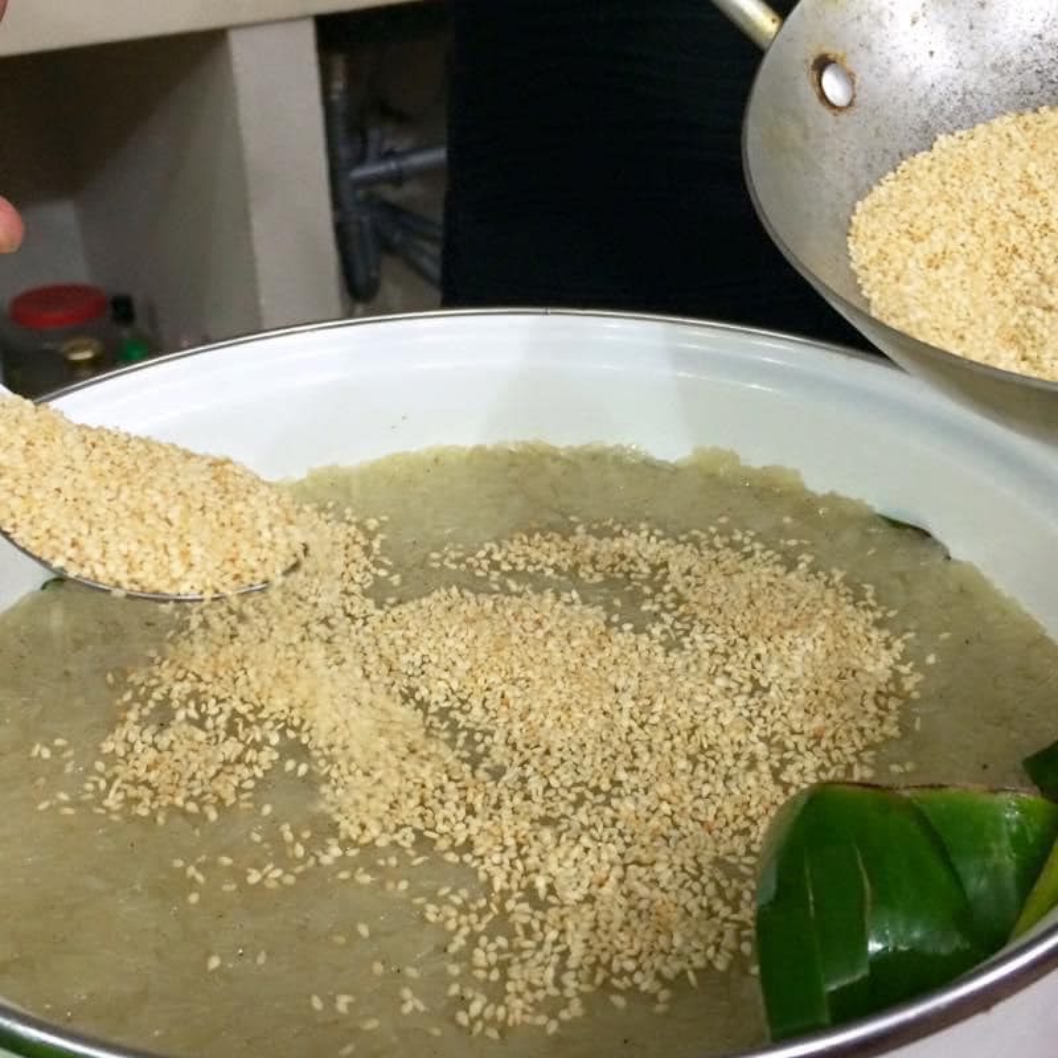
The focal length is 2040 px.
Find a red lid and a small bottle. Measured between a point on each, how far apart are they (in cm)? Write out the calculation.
Red lid: pixel (58, 306), depth ≈ 212.4 cm
Small bottle: pixel (128, 332), depth ≈ 219.5 cm
Offset across the image ≈ 6.3 cm
Depth offset = 219.5 - 212.4 = 7.1 cm
Straight-line distance = √(offset across the image² + depth offset²) = √(6.3² + 7.1²) = 9.5 cm
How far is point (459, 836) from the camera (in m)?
1.313
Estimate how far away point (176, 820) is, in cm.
132.7
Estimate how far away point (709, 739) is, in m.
1.351
